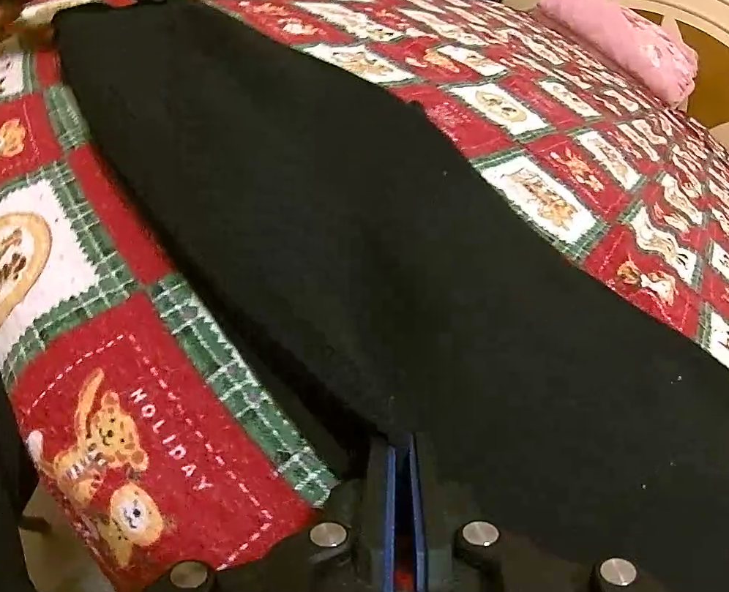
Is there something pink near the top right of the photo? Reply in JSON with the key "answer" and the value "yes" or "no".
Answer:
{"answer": "yes"}
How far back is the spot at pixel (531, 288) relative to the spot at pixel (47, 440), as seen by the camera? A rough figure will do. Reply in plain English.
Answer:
The difference in camera distance, the spot at pixel (531, 288) minus the spot at pixel (47, 440), is 79 millimetres.
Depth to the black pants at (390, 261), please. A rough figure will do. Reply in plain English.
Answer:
Measured from the camera, the black pants at (390, 261) are 168 millimetres away.
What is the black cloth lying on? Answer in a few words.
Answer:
A bed with a patterned blanket
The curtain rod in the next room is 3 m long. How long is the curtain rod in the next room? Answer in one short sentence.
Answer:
The curtain rod is 3 m long.
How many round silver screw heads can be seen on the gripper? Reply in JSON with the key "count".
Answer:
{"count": 4}
